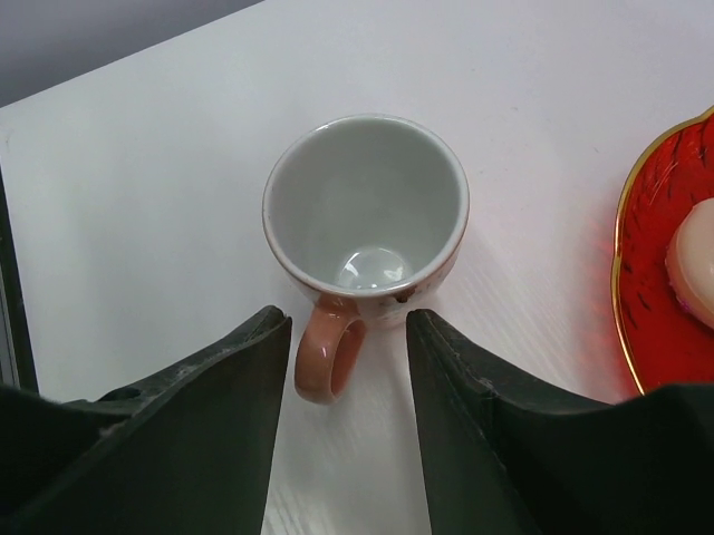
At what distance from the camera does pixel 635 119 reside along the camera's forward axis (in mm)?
250

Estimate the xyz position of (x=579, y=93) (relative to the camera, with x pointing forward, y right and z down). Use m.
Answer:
(0.262, 0.136, -0.103)

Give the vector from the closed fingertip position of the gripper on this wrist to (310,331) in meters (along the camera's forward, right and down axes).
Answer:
(-0.002, -0.012, 0.004)

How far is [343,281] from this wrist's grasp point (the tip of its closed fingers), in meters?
0.077

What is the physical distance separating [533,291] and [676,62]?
0.592 feet

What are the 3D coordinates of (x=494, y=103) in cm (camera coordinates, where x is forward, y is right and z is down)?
(26.4, 8.5, -9.8)

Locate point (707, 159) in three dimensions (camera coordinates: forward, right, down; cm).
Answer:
(20.8, 17.0, -5.0)

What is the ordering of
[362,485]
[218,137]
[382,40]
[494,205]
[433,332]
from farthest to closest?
[382,40]
[218,137]
[494,205]
[362,485]
[433,332]

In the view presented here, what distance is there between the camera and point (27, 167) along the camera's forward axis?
0.278 meters

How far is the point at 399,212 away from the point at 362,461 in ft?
0.361

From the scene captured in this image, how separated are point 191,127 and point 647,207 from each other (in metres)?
0.260

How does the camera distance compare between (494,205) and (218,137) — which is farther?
(218,137)

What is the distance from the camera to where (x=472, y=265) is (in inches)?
8.81

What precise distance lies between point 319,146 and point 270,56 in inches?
6.96

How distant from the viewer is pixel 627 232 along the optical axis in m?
0.195

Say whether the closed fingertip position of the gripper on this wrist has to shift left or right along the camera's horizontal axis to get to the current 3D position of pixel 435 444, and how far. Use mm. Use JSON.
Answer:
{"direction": "right", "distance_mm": 21}

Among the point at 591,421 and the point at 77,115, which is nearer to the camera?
the point at 591,421

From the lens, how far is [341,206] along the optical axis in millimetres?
185

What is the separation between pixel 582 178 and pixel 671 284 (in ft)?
0.233

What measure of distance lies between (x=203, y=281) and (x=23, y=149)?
0.168 metres

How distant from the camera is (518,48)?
0.280 metres

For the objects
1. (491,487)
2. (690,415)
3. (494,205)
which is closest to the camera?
(690,415)

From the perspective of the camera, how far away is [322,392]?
146 millimetres

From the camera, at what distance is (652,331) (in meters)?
0.196

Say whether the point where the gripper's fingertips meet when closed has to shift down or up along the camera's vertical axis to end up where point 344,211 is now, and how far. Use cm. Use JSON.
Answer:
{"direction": "up", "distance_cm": 4.1}

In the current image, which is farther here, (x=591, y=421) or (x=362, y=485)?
(x=362, y=485)

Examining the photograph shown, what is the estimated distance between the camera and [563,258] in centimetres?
22.1
